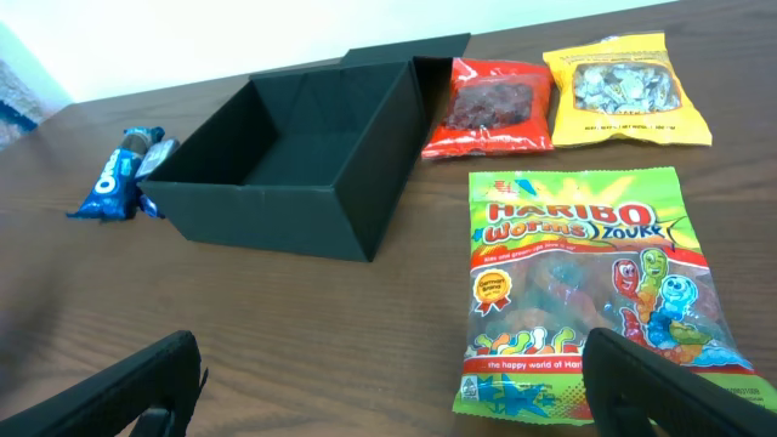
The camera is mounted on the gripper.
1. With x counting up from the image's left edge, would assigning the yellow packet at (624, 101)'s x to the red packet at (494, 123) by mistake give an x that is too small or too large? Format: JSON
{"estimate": "too large"}
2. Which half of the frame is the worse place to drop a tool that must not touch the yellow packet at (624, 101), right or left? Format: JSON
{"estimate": "right"}
